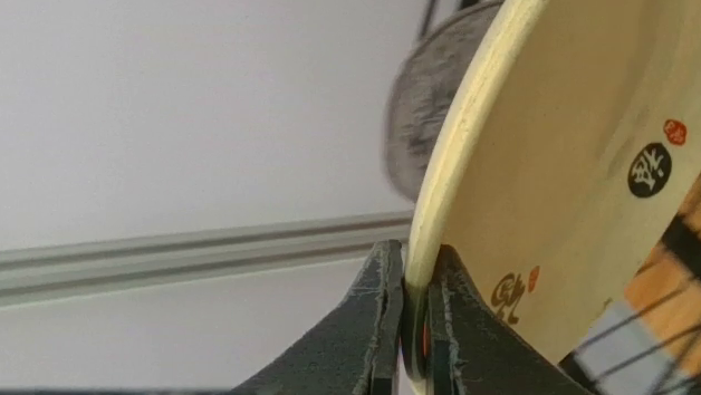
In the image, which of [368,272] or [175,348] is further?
[175,348]

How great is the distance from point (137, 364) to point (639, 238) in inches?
17.55

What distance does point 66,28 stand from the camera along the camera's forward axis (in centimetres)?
47.9

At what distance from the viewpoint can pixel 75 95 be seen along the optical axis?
0.51 m

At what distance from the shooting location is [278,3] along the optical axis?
1.714ft

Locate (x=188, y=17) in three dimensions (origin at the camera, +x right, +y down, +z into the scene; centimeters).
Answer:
(-11.0, -12.4, 50.5)

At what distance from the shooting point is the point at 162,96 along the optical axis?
54.0 cm

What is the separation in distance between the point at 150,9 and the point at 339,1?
13.6 cm

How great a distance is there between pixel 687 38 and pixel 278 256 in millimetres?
514

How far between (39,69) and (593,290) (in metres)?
0.41

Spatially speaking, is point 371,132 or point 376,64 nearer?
point 376,64

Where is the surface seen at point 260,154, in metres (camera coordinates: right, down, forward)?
(-0.073, -0.036, 0.613)

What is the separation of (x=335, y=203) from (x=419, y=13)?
0.20 meters

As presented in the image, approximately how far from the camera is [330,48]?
56.6 cm

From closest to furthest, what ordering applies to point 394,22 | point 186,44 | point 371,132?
point 186,44, point 394,22, point 371,132

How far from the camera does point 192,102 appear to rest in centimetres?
55.2

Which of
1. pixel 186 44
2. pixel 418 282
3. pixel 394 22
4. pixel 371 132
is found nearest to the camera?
pixel 418 282

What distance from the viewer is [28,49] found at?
480 millimetres

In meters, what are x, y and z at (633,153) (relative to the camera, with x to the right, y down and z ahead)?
(0.080, -0.012, 0.197)

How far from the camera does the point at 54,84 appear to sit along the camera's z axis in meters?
0.50

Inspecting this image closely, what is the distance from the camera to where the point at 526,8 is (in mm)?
111

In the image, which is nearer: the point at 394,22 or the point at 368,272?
the point at 368,272

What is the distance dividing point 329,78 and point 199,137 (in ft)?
0.37
